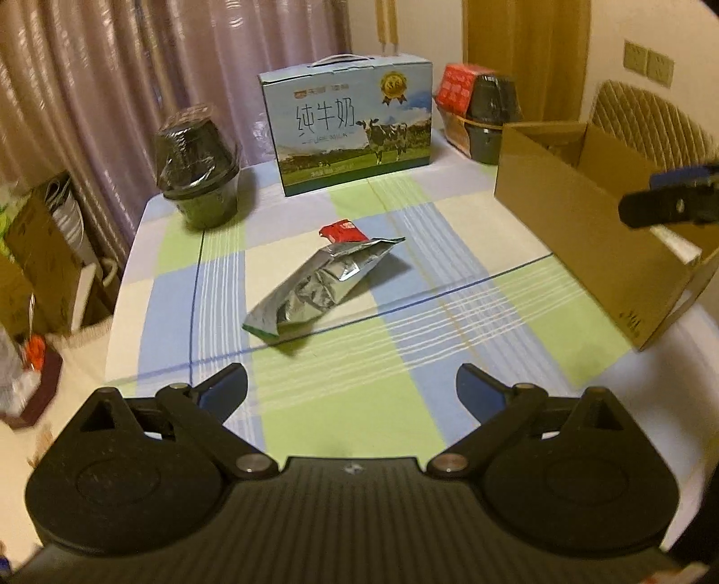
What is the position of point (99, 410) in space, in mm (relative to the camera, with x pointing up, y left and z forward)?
(-36, 73, 69)

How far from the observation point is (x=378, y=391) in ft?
1.00

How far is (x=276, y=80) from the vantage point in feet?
1.34

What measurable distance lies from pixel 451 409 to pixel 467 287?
0.16 m

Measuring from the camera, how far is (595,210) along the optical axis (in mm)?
315

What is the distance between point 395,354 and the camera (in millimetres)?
333

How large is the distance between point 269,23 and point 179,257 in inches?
44.93

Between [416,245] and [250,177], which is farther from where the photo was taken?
[250,177]

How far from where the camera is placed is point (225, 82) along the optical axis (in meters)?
1.05

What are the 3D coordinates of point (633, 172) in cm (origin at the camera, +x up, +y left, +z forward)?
(19.2, -46.8, 39.4)

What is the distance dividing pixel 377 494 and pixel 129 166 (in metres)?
1.41

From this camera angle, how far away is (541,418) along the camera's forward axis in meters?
0.08

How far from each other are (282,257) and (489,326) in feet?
0.91

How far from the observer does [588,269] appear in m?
0.35

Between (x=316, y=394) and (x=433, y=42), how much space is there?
931 mm

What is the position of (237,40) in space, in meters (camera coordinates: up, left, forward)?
(0.972, 0.470, 0.997)

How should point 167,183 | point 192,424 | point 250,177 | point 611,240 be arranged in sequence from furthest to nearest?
point 250,177 > point 167,183 > point 611,240 > point 192,424

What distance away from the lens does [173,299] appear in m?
0.40

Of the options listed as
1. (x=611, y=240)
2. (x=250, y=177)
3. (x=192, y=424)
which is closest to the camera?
(x=192, y=424)

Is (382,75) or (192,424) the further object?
(382,75)

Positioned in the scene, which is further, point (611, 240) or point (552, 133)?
point (552, 133)

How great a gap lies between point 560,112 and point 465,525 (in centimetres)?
112.6

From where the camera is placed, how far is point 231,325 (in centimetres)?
37.0
